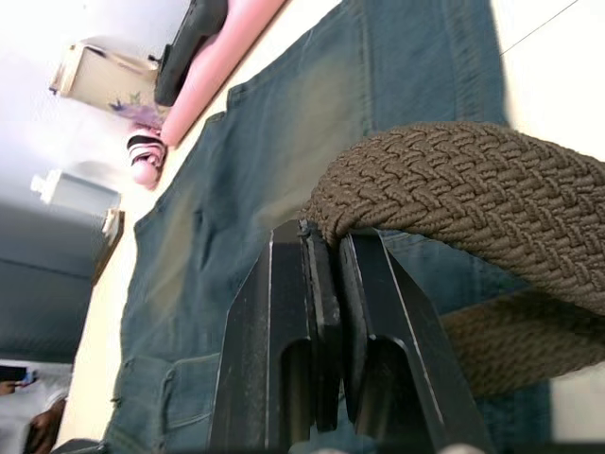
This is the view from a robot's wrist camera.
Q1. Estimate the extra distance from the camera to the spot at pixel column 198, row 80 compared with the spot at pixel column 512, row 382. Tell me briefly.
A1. Roughly 40.6cm farther from the camera.

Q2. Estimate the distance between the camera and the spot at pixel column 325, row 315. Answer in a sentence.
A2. Its depth is about 6.2cm.

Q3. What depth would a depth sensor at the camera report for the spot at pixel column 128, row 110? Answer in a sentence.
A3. The spot at pixel column 128, row 110 sits about 63.7cm away.

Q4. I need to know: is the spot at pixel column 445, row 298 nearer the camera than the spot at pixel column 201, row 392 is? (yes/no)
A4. yes

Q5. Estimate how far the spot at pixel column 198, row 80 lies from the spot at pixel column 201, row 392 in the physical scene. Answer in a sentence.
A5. My estimate is 41.5cm.

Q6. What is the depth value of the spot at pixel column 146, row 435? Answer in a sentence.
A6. That's 34.0cm.

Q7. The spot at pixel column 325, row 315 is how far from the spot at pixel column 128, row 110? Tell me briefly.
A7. Just about 68.3cm.

